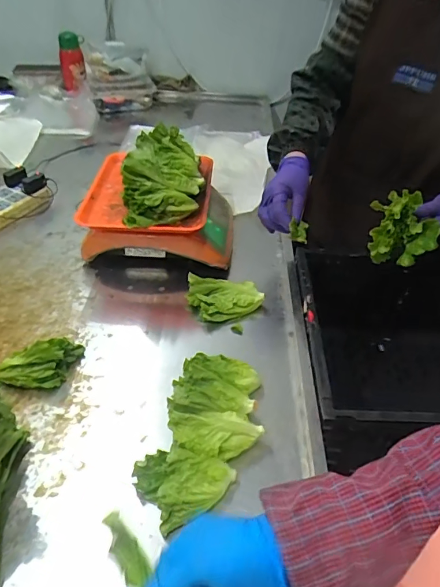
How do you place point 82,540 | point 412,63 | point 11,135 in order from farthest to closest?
point 11,135, point 412,63, point 82,540

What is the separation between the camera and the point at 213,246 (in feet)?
2.854

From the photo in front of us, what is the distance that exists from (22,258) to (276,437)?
0.632 metres

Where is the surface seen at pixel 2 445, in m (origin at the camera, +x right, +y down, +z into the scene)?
(-0.271, 0.189, 0.557)

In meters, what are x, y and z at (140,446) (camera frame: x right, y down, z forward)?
(-0.108, 0.209, 0.609)

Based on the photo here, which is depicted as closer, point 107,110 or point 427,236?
point 427,236

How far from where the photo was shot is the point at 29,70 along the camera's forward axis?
1559 millimetres

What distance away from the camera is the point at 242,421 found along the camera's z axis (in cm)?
59.5

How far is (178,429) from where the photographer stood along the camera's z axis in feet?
1.884

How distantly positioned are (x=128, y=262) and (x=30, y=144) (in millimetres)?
664

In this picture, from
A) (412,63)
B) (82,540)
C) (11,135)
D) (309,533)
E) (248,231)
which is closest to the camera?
(309,533)

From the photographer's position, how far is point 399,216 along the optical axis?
66.2 centimetres

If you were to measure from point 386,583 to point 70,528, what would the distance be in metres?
0.371

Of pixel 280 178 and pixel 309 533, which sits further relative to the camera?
pixel 280 178

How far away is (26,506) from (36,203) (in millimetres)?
705

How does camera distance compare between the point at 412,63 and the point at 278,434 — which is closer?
the point at 278,434

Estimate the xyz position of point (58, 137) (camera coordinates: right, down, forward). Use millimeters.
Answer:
(-483, -466, 1331)

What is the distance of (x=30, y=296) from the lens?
0.830 metres

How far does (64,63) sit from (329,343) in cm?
124.5

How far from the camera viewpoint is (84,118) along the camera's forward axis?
1.510 meters

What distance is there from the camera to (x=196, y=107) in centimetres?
164.4

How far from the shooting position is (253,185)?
109.0cm

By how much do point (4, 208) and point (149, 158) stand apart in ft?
1.342
